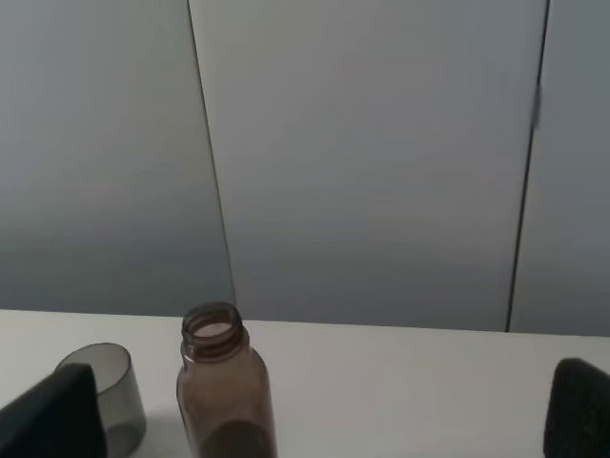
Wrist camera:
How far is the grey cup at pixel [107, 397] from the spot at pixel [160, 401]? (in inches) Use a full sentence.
Taking depth into account, the grey cup at pixel [107, 397] and the spot at pixel [160, 401] are 3.9 in apart.

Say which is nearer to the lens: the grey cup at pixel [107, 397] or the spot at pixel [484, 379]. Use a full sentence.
Of the grey cup at pixel [107, 397] and the spot at pixel [484, 379], the lower depth value goes to the grey cup at pixel [107, 397].

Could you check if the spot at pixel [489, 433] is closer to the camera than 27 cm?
no

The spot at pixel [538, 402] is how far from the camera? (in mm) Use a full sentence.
The spot at pixel [538, 402] sits 578 mm from the camera.

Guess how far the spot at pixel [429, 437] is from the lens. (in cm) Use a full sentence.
The range from the camera to the spot at pixel [429, 437] is 54.6 cm.

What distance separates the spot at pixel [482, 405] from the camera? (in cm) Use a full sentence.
The distance between the lens and the spot at pixel [482, 405] is 57.5 cm.

